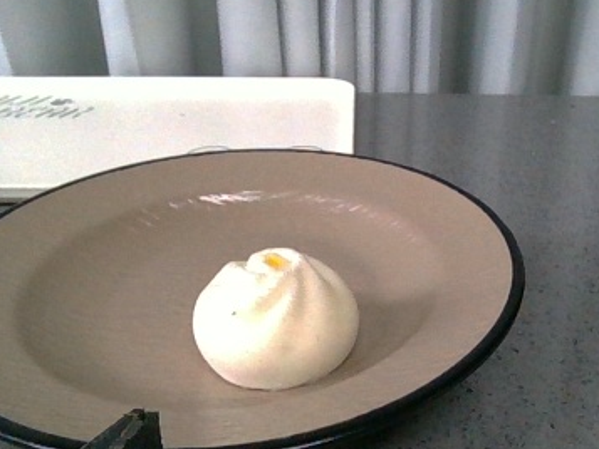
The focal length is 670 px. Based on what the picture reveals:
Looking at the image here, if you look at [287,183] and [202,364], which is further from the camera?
[287,183]

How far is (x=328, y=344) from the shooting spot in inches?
8.73

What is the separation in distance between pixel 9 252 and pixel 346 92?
39.5cm

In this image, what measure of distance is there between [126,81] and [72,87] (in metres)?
0.05

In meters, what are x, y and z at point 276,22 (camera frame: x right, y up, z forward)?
(-0.021, 0.189, 0.650)

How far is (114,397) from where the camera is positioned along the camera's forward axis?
0.738 ft

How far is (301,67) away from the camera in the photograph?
0.66 metres

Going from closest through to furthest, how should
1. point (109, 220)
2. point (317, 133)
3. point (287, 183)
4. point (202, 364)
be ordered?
1. point (202, 364)
2. point (109, 220)
3. point (287, 183)
4. point (317, 133)

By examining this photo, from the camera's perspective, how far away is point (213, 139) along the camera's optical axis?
547 millimetres

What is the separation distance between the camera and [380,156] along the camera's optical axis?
50.6 centimetres

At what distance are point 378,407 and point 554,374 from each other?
116mm

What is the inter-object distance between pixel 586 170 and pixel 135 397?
369 mm

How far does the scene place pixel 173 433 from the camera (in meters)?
0.18

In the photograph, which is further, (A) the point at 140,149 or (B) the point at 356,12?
(B) the point at 356,12

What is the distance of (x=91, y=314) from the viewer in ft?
0.90

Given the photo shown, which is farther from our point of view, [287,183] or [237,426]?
[287,183]

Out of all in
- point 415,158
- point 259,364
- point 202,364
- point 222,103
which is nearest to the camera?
point 259,364

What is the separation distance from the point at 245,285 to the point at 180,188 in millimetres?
134

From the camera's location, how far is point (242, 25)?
2.133 ft

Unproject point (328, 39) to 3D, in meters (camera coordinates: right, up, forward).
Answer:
(0.028, 0.174, 0.646)

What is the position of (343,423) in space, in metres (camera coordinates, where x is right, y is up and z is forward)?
(0.012, -0.053, 0.175)

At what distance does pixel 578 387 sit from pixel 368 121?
0.37 m

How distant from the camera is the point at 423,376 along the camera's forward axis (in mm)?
191
